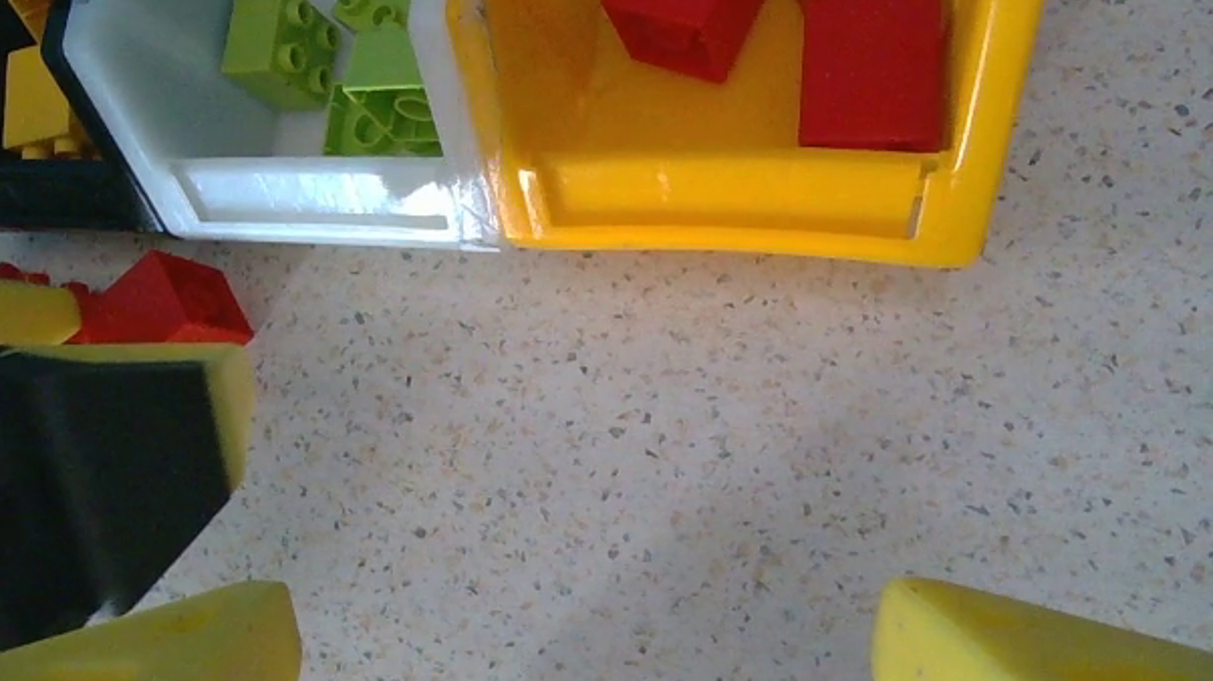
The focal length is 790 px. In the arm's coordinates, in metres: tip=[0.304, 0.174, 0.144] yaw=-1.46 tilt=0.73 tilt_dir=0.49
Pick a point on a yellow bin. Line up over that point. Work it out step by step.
Yellow bin: at (730, 200)
Where the gripper would land: (731, 549)
Error right in the picture: about 0.009 m
Error up in the picture: about 0.086 m
Picture right, in the arm's axes = (cos(yaw), sin(yaw)) = (cos(-1.46), sin(-1.46)) = (0.111, -0.994)
Picture up, in the arm's axes = (-sin(yaw), cos(yaw)) = (0.994, 0.111)
Move = error right * picture right + error up * picture up = 0.009 * (0.111, -0.994) + 0.086 * (0.994, 0.111) = (0.086, 0.001) m
Target = tip + move = (0.304, 0.174) + (0.086, 0.001) = (0.390, 0.175) m
Distance to move = sqrt(0.086^2 + 0.001^2) = 0.086 m
Lined up before the move (within 0.02 m)? 0.086 >= 0.02, so no
